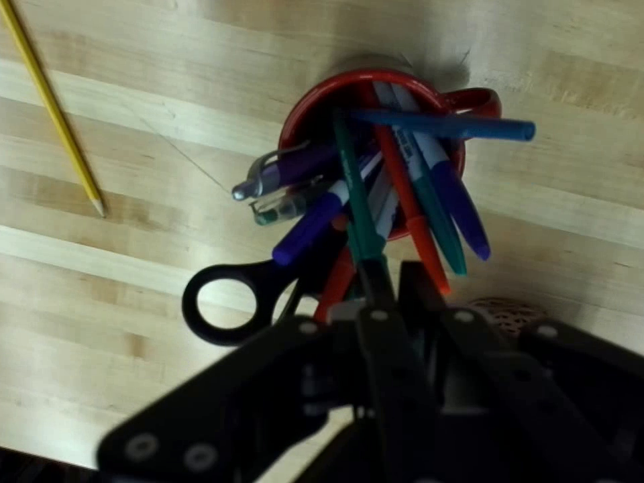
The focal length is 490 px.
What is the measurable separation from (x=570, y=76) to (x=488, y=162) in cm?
6.6

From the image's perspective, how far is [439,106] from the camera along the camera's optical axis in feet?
0.76

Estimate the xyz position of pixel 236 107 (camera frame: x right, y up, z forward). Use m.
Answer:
(-0.056, 0.087, 0.318)

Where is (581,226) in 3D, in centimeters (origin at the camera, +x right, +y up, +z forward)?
(17.6, 1.0, 33.9)

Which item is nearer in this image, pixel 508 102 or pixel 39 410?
pixel 508 102

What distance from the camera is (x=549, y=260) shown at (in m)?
0.35

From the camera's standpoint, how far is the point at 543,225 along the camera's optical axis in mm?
341

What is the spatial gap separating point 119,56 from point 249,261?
16.5 cm

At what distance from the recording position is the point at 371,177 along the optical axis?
246 millimetres

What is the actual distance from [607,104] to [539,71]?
47 mm

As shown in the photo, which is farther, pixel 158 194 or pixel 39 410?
pixel 39 410

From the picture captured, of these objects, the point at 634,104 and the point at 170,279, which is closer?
the point at 634,104

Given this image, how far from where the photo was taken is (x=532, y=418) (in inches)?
3.38

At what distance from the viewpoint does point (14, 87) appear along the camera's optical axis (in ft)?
1.07

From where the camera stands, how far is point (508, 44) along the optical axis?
288 millimetres

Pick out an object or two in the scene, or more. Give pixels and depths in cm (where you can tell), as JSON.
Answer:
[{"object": "green pen", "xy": [353, 180]}, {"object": "blue pen", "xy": [446, 126], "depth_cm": 22.0}]

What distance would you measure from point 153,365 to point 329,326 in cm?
36.4

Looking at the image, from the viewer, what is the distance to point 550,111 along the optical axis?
0.998 ft
